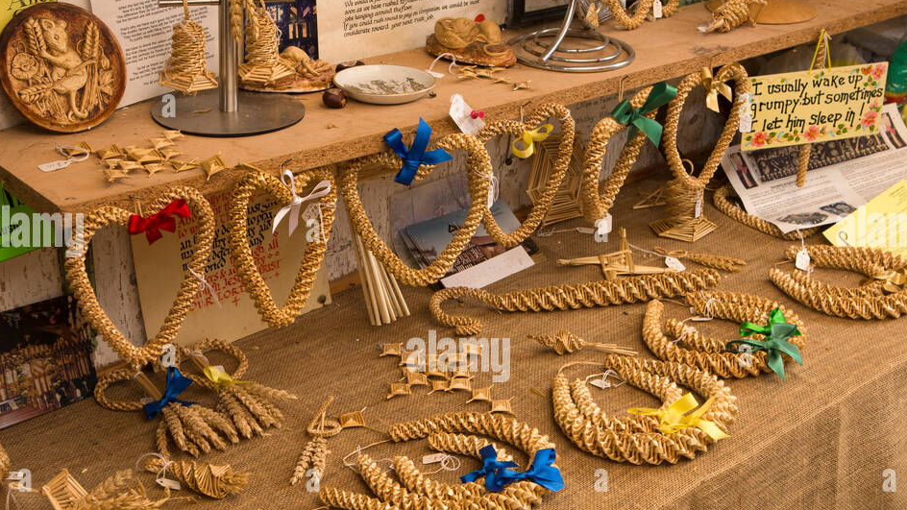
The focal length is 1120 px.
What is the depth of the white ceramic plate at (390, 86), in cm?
160.0
